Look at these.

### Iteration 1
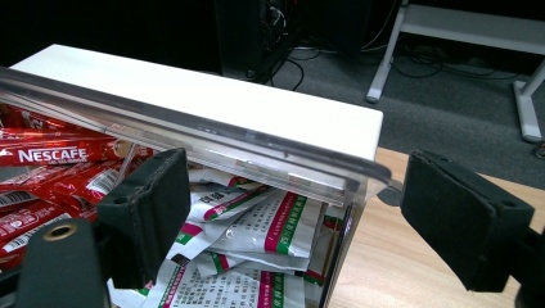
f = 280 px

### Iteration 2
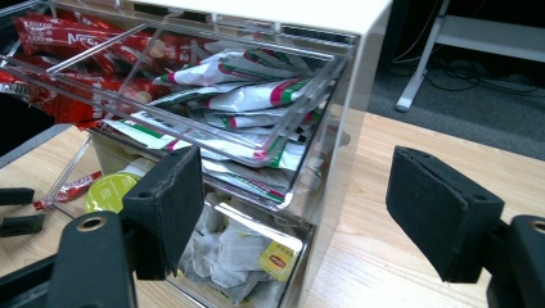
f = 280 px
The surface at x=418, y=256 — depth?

0.31 meters

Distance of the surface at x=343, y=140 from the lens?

0.18 meters

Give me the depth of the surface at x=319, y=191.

0.19 meters

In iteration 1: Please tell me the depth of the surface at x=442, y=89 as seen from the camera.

1.59 meters

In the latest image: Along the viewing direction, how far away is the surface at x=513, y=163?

0.39 meters

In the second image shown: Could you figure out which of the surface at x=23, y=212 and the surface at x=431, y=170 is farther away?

the surface at x=23, y=212

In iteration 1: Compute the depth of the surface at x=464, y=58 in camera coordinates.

1.76 meters

